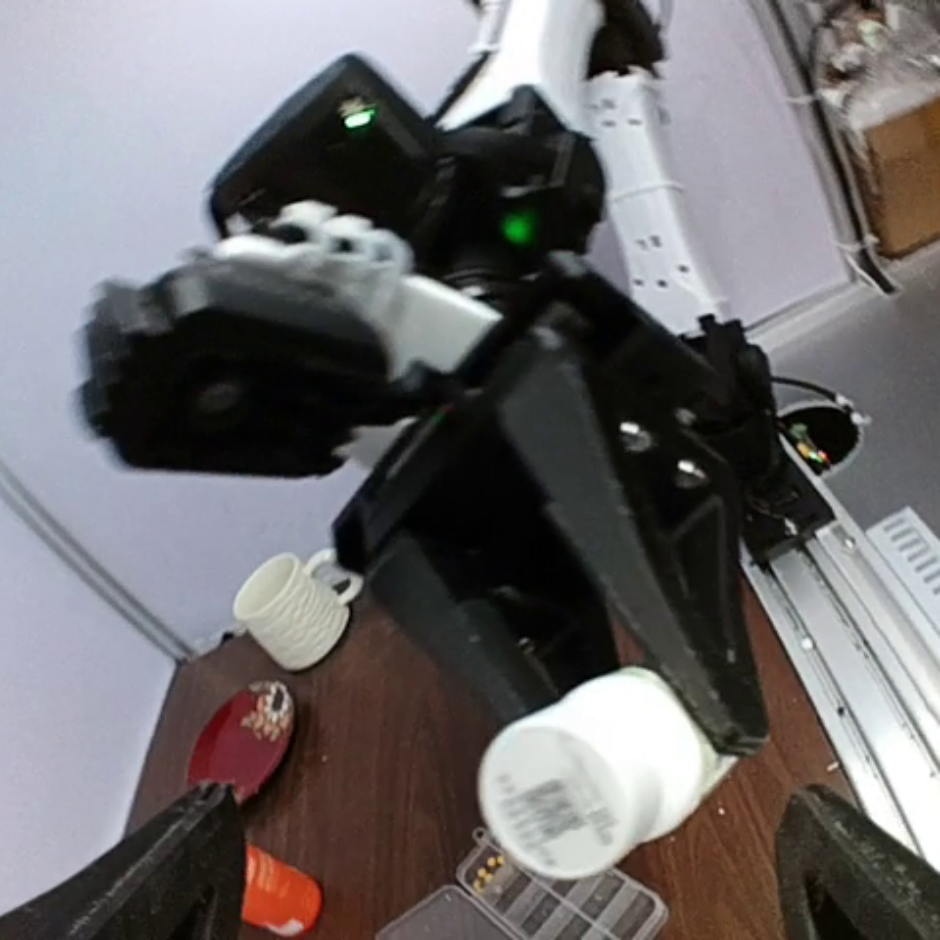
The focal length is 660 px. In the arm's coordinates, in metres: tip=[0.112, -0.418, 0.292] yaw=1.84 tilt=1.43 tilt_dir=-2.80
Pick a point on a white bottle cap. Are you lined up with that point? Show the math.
White bottle cap: at (590, 778)
Spot straight below the gripper: (512, 831)
Error right in the image ≈ 0.017 m
Error up in the image ≈ -0.001 m
Image right, in the arm's axes = (cos(yaw), sin(yaw)) = (cos(1.84), sin(1.84)) = (-0.266, 0.964)
Image up, in the arm's axes = (-sin(yaw), cos(yaw)) = (-0.964, -0.266)
Move = error right × image right + error up × image up = 0.017 × (-0.266, 0.964) + (-0.001) × (-0.964, -0.266) = (-0.004, 0.017) m
New position = tip + move = (0.112, -0.418) + (-0.004, 0.017) = (0.108, -0.401) m
Distance to move = √((-0.004)² + 0.017²) = 0.017 m
Lined up (within 0.02 m)? 0.017 < 0.02, so yes
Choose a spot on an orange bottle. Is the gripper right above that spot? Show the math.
Orange bottle: at (281, 895)
Spot straight below the gripper: (512, 831)
Error right in the image ≈ -0.311 m
Error up in the image ≈ 0.116 m, ignoring height (the point only appears below the landing spot because of the viewpoint)
Image right, in the arm's axes = (cos(yaw), sin(yaw)) = (cos(1.84), sin(1.84)) = (-0.266, 0.964)
Image up, in the arm's axes = (-sin(yaw), cos(yaw)) = (-0.964, -0.266)
Move = error right × image right + error up × image up = -0.311 × (-0.266, 0.964) + 0.116 × (-0.964, -0.266) = (-0.029, -0.331) m
New position = tip + move = (0.112, -0.418) + (-0.029, -0.331) = (0.083, -0.749) m
Distance to move = √((-0.029)² + (-0.331)²) = 0.332 m
Lined up (within 0.02 m)? 0.332 ≥ 0.02, so no
